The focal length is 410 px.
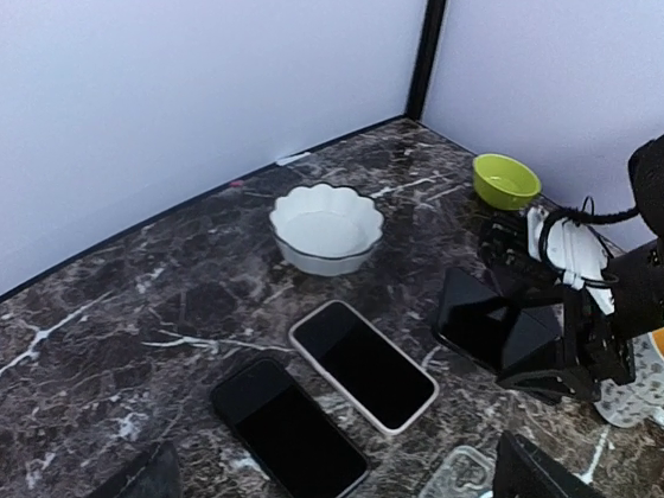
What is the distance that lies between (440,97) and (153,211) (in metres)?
0.63

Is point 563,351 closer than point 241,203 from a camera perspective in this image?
Yes

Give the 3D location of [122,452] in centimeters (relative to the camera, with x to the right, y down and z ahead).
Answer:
(-18.9, 18.3, 30.3)

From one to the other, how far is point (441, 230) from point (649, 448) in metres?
0.40

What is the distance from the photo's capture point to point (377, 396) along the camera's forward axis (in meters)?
0.36

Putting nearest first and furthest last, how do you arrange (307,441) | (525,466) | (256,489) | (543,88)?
(525,466), (256,489), (307,441), (543,88)

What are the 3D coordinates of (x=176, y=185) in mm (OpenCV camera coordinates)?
(-224, -91, 554)

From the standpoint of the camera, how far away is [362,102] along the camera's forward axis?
2.438ft

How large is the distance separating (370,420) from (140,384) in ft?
0.74

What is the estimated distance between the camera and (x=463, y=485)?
312mm

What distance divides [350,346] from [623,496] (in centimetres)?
34.2

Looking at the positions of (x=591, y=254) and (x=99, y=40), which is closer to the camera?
(x=591, y=254)

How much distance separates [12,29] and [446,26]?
2.459 ft

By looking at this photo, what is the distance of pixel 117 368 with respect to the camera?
1.190 feet

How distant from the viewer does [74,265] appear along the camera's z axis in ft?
1.47

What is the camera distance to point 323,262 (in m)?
0.45

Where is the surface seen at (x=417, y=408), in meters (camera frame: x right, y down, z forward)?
(0.081, 0.149, 0.356)

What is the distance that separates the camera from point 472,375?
397 millimetres

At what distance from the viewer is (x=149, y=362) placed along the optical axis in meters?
0.37

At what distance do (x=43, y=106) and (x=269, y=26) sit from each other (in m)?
0.32

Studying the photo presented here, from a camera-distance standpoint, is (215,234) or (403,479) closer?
(403,479)

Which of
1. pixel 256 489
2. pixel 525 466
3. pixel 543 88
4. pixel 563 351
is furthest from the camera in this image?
pixel 543 88

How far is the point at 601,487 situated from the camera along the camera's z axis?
0.30m
